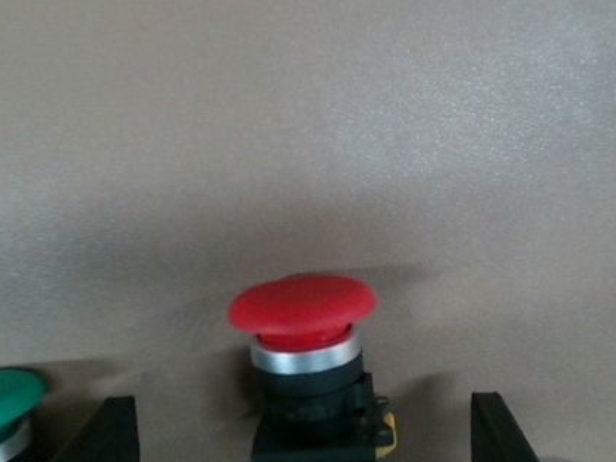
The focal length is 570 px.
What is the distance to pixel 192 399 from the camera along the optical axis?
7.22 inches

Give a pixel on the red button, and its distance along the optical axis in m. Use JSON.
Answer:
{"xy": [301, 345], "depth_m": 0.153}

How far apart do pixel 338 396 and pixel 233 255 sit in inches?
2.13

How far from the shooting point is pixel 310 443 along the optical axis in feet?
0.499

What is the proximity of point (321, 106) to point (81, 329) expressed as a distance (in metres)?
0.103

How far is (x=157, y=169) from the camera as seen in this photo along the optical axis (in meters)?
0.178

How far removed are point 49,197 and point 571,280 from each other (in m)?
0.164

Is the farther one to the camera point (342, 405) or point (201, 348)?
point (201, 348)

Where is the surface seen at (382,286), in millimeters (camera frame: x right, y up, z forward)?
(23, -17, 175)

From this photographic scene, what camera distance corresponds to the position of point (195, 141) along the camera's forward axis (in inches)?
6.94

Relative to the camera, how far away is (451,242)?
0.565ft

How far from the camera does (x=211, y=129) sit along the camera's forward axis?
175 mm

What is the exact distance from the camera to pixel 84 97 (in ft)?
0.584

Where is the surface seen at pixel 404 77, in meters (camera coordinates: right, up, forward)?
(0.029, 0.047, 0.169)

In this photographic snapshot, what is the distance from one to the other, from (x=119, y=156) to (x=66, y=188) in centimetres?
2.0

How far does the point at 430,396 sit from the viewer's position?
0.177m
